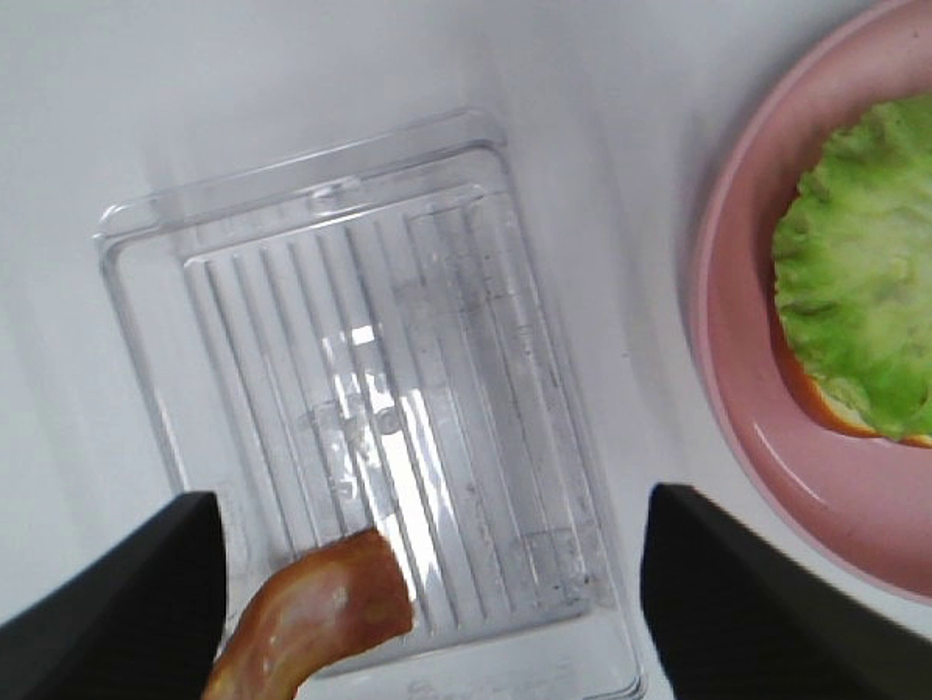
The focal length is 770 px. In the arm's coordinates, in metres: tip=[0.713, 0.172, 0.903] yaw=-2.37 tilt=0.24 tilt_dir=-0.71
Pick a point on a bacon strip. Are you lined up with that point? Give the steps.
Bacon strip: pixel (331, 607)
Going straight down, the gripper lands at: (431, 369)
Gap right in the picture ~ -0.037 m
Gap up in the picture ~ -0.092 m
Picture right, in the arm's axes = (cos(yaw), sin(yaw)) = (cos(-2.37), sin(-2.37)) = (-0.717, -0.697)
Picture up, in the arm's axes = (-sin(yaw), cos(yaw)) = (0.697, -0.717)
Move = gap right * picture right + gap up * picture up = -0.037 * (-0.717, -0.697) + (-0.092) * (0.697, -0.717) = (-0.038, 0.092) m
Target = tip + move = (0.713, 0.172) + (-0.038, 0.092) = (0.675, 0.264) m
Distance to move = sqrt((-0.038)**2 + 0.092**2) = 0.100 m
Lined up (within 0.02 m)? 0.100 >= 0.02, so no
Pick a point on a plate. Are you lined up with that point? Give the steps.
Plate: pixel (854, 491)
Going straight down, the gripper lands at: (431, 369)
Gap right in the picture ~ 0.156 m
Gap up in the picture ~ -0.040 m
Picture right, in the arm's axes = (cos(yaw), sin(yaw)) = (cos(-2.37), sin(-2.37)) = (-0.717, -0.697)
Picture up, in the arm's axes = (-sin(yaw), cos(yaw)) = (0.697, -0.717)
Move = gap right * picture right + gap up * picture up = 0.156 * (-0.717, -0.697) + (-0.040) * (0.697, -0.717) = (-0.140, -0.080) m
Target = tip + move = (0.713, 0.172) + (-0.140, -0.080) = (0.573, 0.092) m
Distance to move = sqrt((-0.140)**2 + (-0.080)**2) = 0.161 m
Lined up (within 0.02 m)? 0.161 >= 0.02, so no
